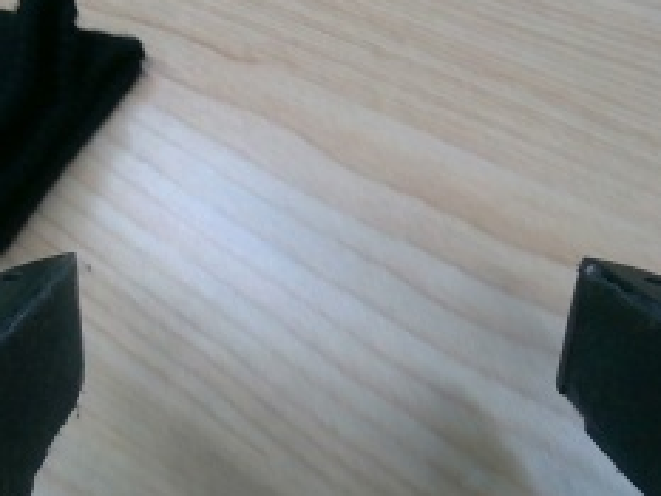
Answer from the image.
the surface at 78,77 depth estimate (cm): 15
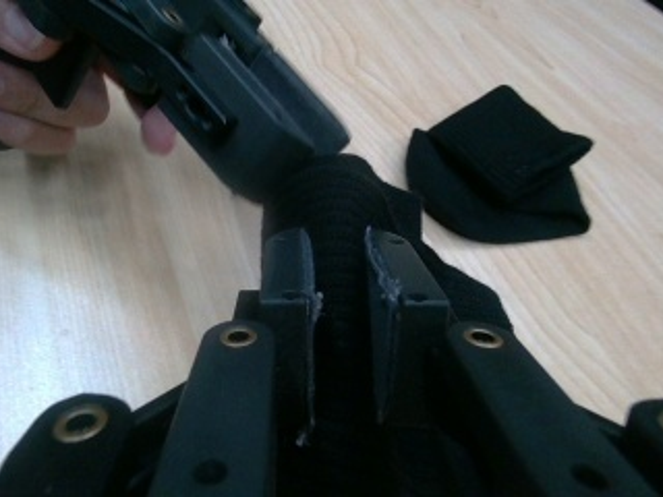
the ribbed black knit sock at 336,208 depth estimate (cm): 11
